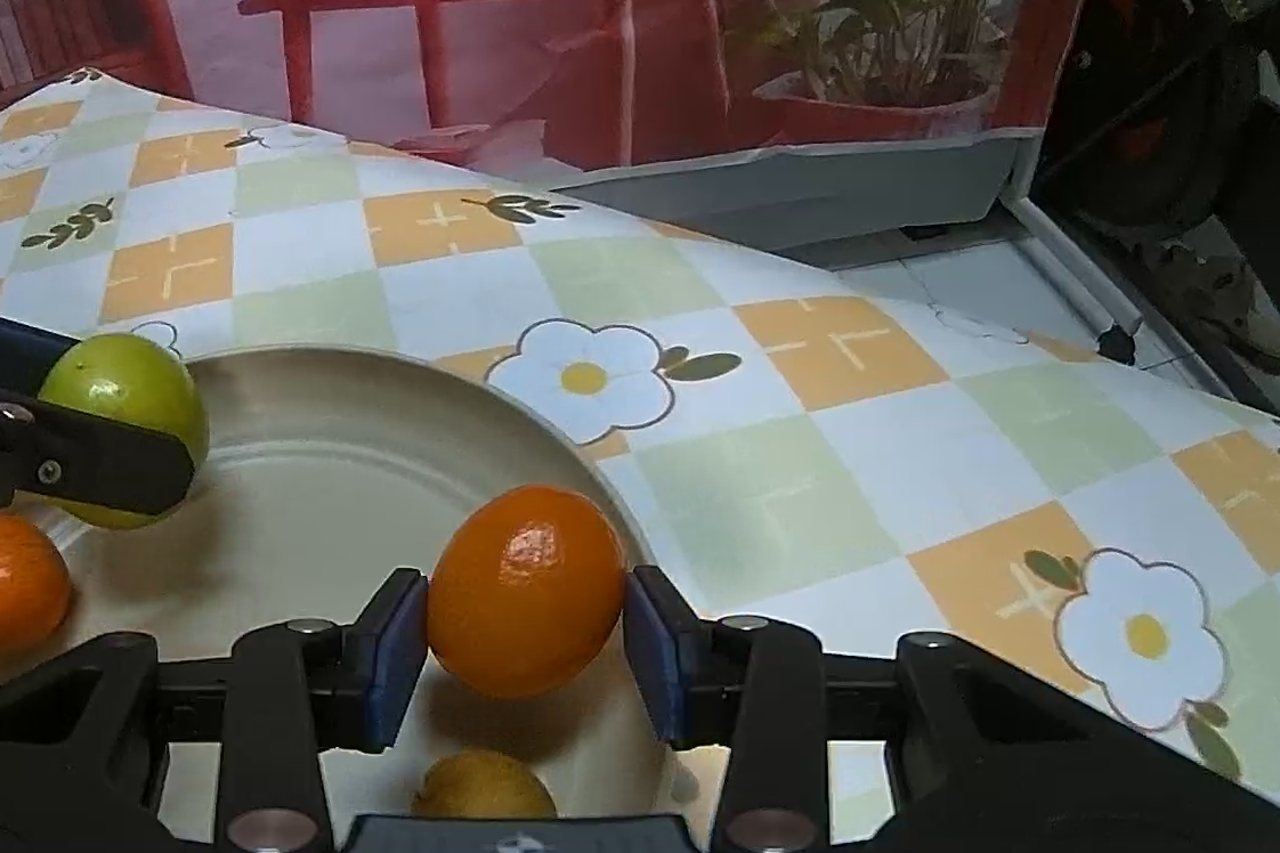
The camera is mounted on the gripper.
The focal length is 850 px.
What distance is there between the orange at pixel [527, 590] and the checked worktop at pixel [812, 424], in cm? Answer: 13.3 centimetres
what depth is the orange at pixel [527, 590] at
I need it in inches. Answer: 5.4 inches
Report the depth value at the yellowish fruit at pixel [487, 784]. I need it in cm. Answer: 14.1 centimetres
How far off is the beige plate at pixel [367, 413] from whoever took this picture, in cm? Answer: 22.6 centimetres
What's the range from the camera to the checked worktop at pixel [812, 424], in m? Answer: 0.238 metres
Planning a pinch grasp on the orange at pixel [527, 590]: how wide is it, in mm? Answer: 39 millimetres
